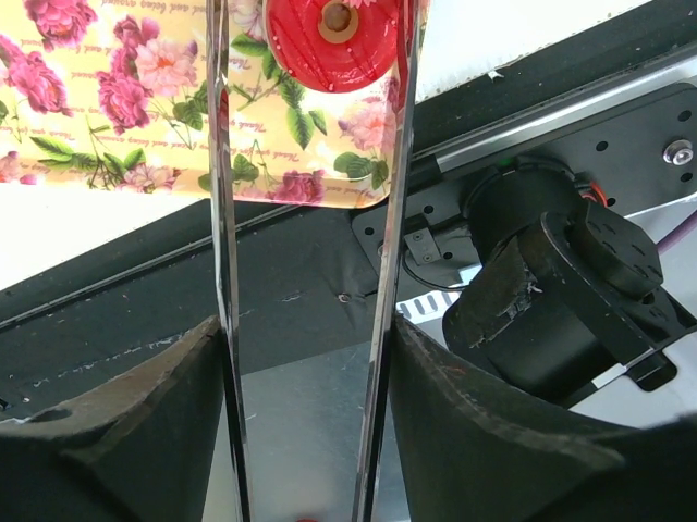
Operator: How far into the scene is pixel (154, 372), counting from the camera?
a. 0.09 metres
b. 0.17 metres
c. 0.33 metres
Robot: a. 0.09 metres
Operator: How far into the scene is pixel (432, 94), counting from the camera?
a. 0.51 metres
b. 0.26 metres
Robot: b. 0.26 metres
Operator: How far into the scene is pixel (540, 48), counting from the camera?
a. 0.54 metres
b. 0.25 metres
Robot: b. 0.25 metres
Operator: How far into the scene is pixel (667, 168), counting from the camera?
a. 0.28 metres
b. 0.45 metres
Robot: a. 0.28 metres
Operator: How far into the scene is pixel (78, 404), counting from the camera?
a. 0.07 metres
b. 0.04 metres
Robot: a. 0.07 metres
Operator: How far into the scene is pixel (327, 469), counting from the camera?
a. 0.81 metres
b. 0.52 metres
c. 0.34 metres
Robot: b. 0.52 metres
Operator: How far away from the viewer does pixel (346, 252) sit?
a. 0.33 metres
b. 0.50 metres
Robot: a. 0.33 metres
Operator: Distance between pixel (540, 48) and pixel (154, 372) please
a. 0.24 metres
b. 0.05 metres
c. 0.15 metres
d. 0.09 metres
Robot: a. 0.24 metres
